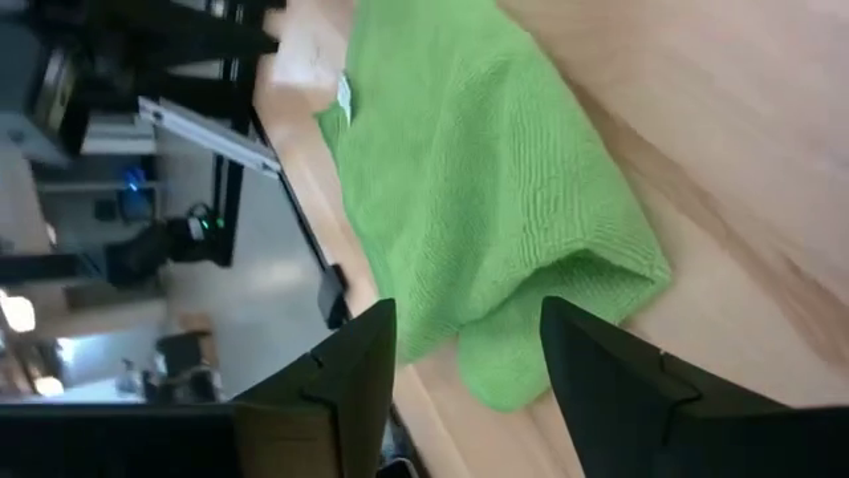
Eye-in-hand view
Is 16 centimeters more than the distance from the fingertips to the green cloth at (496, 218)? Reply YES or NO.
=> YES
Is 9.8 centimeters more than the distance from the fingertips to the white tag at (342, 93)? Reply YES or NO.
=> NO
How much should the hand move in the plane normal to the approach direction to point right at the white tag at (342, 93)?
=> 6.3 centimeters to the left, 4.9 centimeters up
